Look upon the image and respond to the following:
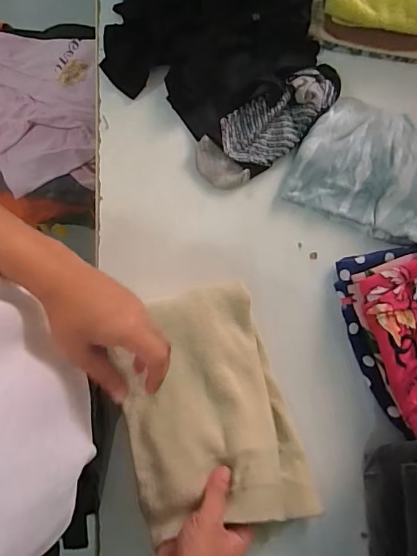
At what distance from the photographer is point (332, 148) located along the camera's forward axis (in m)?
0.530

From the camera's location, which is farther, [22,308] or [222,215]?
[222,215]

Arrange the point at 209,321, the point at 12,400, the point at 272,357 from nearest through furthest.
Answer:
the point at 12,400 < the point at 209,321 < the point at 272,357

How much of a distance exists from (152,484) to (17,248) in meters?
0.251

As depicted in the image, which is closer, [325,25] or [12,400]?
[12,400]

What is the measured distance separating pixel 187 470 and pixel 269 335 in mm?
183

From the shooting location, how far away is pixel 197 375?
45.8 cm

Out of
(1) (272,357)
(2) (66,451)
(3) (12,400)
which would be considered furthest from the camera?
(1) (272,357)

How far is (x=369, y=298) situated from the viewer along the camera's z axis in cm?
49.6

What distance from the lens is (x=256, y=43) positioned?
0.538 metres

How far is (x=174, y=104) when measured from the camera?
0.552 m

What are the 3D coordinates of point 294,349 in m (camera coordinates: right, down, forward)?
(0.103, 0.083, 0.533)

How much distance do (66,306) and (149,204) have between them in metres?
0.251

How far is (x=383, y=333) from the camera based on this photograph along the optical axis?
49.3cm

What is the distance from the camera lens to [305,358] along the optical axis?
53.0 centimetres

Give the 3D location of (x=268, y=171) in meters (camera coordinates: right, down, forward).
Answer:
(0.077, -0.137, 0.544)

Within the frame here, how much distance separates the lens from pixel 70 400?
350 mm

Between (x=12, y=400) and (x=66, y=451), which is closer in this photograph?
(x=12, y=400)

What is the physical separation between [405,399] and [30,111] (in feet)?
2.444

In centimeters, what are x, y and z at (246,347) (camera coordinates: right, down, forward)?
(4.1, 7.2, 47.9)

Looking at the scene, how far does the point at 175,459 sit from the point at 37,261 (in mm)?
227

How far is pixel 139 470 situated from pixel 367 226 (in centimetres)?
37.2

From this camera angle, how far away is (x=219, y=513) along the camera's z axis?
406 millimetres
